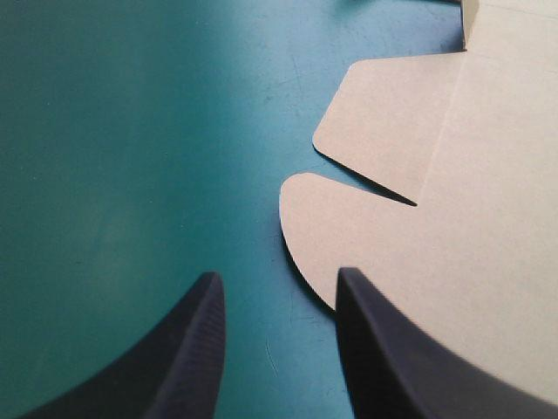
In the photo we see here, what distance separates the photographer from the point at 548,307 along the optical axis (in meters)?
0.267

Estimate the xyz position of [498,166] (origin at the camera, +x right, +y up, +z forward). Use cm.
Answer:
(17.0, 1.7, 33.3)

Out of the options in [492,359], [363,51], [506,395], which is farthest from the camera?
[363,51]

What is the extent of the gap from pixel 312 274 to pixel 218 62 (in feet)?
0.819

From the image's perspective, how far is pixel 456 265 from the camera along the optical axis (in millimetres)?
286

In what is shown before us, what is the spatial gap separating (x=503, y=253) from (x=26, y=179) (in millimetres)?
366

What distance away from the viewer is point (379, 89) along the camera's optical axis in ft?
1.295

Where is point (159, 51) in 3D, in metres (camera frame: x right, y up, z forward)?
(-0.121, 0.143, 0.452)

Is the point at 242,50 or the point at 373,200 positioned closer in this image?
the point at 373,200

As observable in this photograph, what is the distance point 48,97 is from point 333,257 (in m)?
0.317

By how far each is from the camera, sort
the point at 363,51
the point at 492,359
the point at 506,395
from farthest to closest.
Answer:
the point at 363,51 > the point at 492,359 > the point at 506,395

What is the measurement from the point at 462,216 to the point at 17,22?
514 millimetres

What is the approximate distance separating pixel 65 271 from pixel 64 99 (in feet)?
0.618

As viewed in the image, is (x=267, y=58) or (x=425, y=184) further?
(x=267, y=58)

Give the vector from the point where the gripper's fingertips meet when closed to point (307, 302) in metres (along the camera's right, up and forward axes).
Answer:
(0.019, -0.043, 0.160)

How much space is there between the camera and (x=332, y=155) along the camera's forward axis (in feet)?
1.152

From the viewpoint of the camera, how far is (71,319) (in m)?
0.284

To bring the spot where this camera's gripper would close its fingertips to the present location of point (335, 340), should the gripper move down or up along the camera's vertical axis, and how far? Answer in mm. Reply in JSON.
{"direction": "down", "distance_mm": 62}

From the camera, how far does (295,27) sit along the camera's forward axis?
46.1 cm

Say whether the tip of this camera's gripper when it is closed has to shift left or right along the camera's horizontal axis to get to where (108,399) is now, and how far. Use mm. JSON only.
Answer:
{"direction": "left", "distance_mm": 26}

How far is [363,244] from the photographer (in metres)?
0.299

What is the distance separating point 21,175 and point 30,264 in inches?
3.58

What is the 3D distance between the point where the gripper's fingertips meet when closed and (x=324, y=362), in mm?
158

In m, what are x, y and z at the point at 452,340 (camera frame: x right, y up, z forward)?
(0.105, -0.090, 0.258)

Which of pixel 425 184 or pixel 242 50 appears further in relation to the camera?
pixel 242 50

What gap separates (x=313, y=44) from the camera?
44.3 cm

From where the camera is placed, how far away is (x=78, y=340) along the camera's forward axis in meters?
0.275
